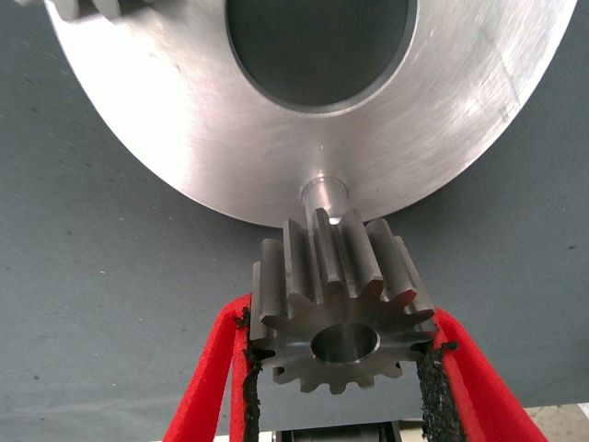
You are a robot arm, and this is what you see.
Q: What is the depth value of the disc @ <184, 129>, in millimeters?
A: 108 millimeters
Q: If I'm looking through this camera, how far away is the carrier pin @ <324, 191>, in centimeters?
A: 11.7 centimeters
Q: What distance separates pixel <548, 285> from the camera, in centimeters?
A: 17.3 centimeters
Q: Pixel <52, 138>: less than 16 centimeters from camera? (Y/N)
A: Y
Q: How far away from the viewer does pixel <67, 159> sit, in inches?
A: 4.6 inches
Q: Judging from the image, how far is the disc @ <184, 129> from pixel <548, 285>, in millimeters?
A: 180 millimeters
